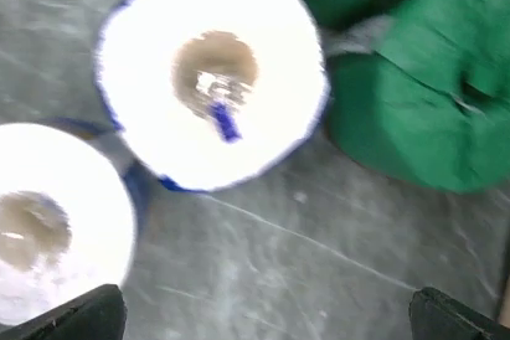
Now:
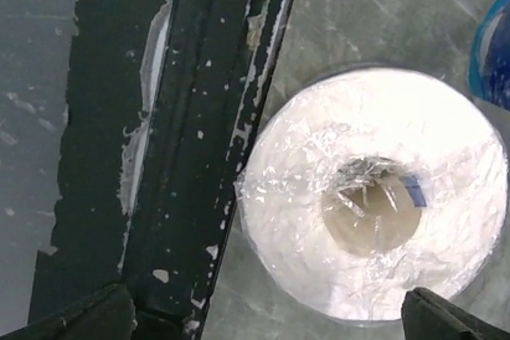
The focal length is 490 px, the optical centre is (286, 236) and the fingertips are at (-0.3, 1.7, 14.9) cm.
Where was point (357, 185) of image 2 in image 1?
[6, 217]
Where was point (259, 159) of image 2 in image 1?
out of view
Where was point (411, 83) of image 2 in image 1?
[19, 130]
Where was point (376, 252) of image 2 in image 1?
[35, 263]
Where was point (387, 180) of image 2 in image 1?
[31, 207]
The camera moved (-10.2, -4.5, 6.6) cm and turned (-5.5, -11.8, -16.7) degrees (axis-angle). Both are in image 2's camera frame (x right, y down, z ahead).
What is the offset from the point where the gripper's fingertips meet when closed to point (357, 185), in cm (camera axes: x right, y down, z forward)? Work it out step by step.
Same point in image 1: (6, 217)
Lens distortion: small
Without the rotation = (6, 217) rotated by (5.5, 11.8, 16.7) degrees = (145, 113)
Parallax in x = 145 - 357 = -212 px
Pixels from centre = 145 - 286 = -141 px
Depth = (focal length · move right - pixels from centre · move ahead) / parallax = (490 · (-10.2) - (-141) · 6.6) / (-212) = (-4998 - (-930.6)) / (-212) = -4067.4 / (-212) = 19.2 cm
Right of the camera = (x - centre x) · depth / focal length = (357 - 286) · 19.2 / 490 = 2.8 cm
Down from the camera = (y - centre y) · depth / focal length = (185 - 236) · 19.2 / 490 = -2.0 cm
From the fingertips = (right, down, depth) - fingertips = (2.8, -2.0, 19.2) - (-0.3, 1.7, 14.9) = (3.1, -3.7, 4.3) cm
Between the fingers? no
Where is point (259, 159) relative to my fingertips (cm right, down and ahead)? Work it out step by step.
Same point in image 1: out of view, so can't triangulate
Depth by eye ≈ 18.7 cm
Right of the camera = (x - centre x) · depth / focal length = (259 - 286) · 18.7 / 490 = -1.0 cm
Down from the camera = (y - centre y) · depth / focal length = (159 - 236) · 18.7 / 490 = -2.9 cm
From the fingertips = (right, down, depth) - fingertips = (-1.0, -2.9, 18.7) - (-0.3, 1.7, 14.9) = (-0.7, -4.6, 3.8) cm
Between the fingers? no
